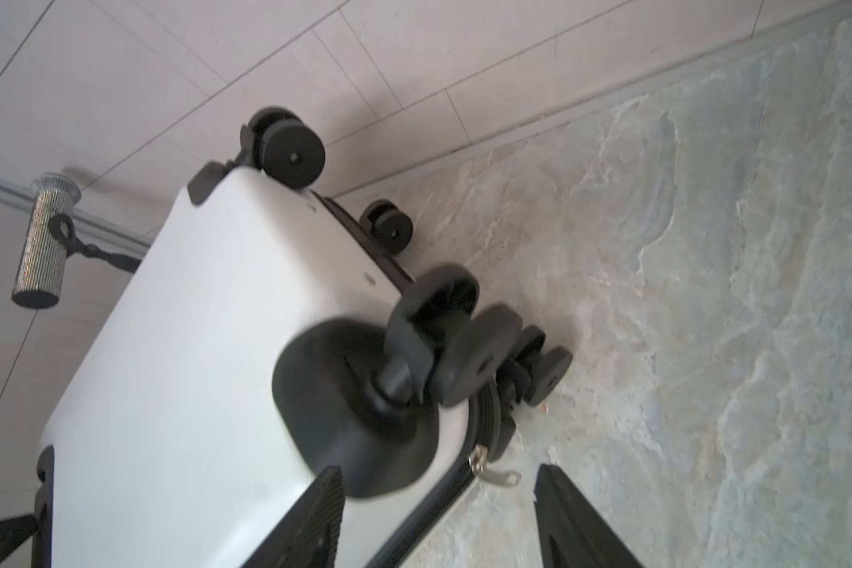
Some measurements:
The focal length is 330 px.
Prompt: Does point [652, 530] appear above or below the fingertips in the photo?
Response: below

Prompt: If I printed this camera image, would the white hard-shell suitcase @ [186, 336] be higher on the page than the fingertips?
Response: yes

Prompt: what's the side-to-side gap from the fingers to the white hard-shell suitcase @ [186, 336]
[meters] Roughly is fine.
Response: left by 0.17 m

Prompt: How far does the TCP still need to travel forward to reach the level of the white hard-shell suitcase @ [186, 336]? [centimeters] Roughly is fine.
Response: 12 cm

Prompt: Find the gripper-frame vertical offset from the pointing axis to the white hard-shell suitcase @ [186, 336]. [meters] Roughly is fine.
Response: down by 0.04 m

